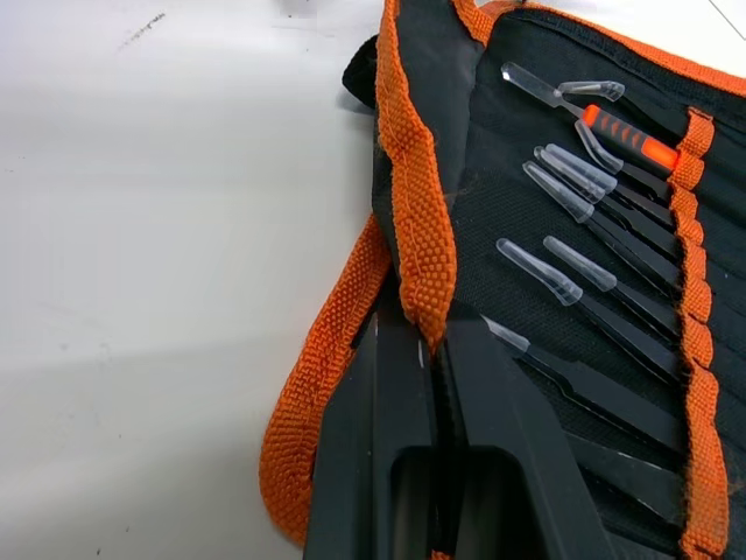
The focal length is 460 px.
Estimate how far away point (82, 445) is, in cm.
8.4
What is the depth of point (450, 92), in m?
0.137
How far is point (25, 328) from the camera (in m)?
0.091
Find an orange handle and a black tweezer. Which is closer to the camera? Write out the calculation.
Orange handle: at (633, 145), depth ≈ 16.5 cm
Black tweezer: at (659, 361), depth ≈ 11.9 cm
Compare the depths: 11.9 < 16.5
Answer: black tweezer
